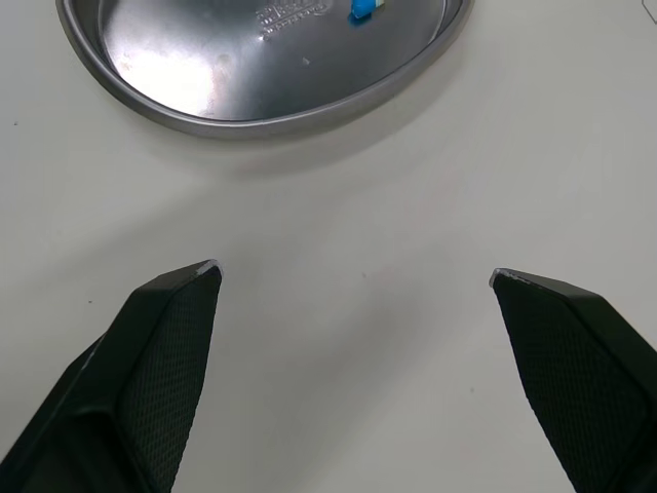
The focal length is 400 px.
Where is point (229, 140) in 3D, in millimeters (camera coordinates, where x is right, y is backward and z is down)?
(-42, -168, -45)

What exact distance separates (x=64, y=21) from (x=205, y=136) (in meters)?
0.060

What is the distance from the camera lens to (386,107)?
0.182 metres

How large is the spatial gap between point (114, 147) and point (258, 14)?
0.086m

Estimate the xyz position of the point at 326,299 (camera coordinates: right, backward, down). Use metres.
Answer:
(-0.001, -0.158, 0.020)

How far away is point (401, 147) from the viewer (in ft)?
0.588

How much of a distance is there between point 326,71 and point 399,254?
0.088m

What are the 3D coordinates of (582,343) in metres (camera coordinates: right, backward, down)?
(0.043, -0.068, 0.016)

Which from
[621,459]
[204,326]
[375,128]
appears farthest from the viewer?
[375,128]

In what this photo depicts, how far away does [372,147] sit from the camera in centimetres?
17.7

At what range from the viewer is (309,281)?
16.0 cm

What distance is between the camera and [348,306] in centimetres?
15.9

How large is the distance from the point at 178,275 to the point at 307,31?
0.144 m

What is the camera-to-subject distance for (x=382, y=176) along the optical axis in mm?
175

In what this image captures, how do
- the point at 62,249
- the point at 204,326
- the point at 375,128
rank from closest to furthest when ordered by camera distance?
the point at 204,326 < the point at 62,249 < the point at 375,128

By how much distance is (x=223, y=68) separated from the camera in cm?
17.3

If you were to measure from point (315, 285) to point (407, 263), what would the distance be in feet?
0.129

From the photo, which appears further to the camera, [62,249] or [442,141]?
[442,141]

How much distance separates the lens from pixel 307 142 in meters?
0.173

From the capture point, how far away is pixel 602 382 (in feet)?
0.207

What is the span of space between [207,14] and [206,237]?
10.0 cm

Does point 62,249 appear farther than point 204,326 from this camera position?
Yes
